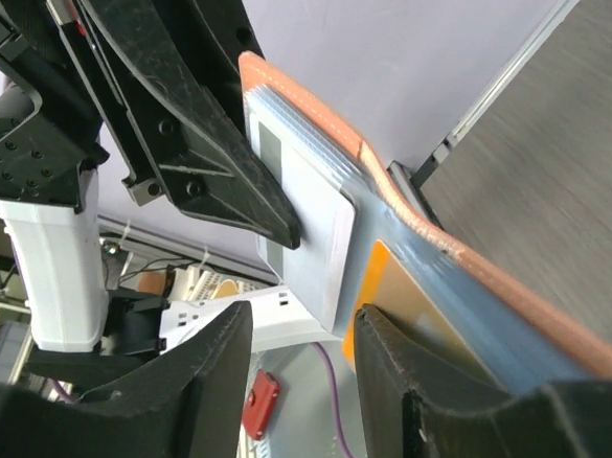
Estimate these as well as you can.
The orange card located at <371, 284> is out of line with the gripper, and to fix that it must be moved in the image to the left.
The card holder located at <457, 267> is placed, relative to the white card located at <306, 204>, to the right in this shot.
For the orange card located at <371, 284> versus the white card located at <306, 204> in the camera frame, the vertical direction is down.
